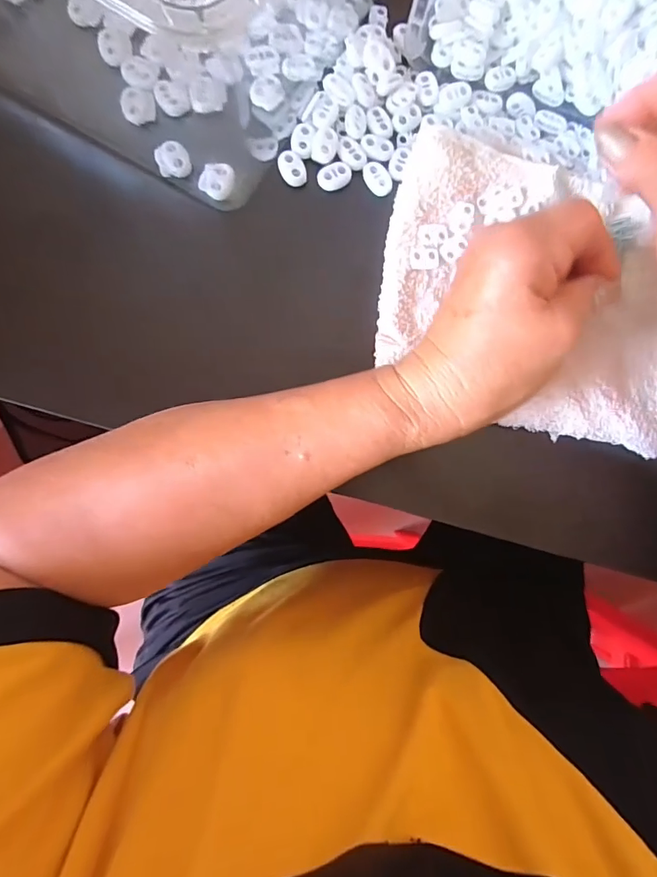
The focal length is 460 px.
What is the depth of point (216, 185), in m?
0.284
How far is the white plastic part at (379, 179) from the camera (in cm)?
30.1
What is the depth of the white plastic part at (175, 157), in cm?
27.9
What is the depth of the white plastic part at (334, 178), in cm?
29.6
